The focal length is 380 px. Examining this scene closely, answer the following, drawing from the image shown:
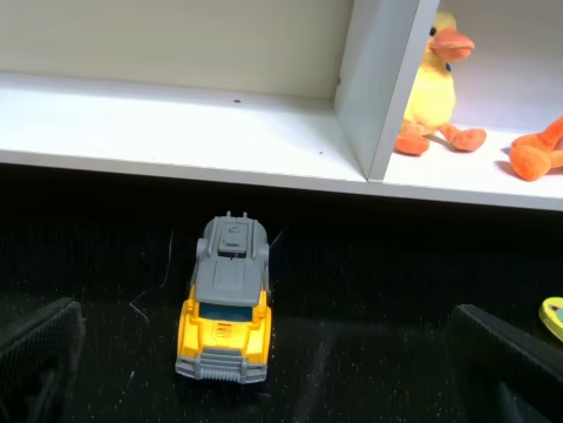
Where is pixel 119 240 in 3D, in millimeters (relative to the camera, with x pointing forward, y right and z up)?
(342, -153, -27)

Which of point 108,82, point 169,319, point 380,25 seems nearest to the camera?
point 169,319

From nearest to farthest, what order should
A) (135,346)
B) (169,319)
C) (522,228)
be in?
(135,346), (169,319), (522,228)

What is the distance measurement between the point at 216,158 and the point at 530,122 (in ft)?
1.210

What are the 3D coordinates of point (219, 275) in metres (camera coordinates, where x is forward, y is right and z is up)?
(0.225, -0.037, -0.038)

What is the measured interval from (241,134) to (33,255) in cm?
21.3

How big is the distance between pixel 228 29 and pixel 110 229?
0.252m

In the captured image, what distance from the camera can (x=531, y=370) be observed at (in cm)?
7.3

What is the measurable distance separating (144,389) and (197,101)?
29.4 centimetres

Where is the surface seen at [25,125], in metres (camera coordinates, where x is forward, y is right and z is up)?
(0.309, -0.224, 0.076)

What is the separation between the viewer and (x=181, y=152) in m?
0.303

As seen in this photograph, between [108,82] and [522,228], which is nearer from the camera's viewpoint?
[108,82]

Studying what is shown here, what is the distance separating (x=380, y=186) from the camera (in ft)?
1.002

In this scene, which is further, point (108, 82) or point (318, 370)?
point (108, 82)

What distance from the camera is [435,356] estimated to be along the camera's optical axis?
289mm

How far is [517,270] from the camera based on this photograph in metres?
0.395

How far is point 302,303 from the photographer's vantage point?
312 millimetres

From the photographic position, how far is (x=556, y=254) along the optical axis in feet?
1.409

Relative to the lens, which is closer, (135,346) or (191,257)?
(135,346)

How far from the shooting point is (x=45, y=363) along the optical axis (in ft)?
0.253

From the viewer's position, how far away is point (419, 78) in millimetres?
351

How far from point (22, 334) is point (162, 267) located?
0.837ft

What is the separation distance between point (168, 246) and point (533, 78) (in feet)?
1.376
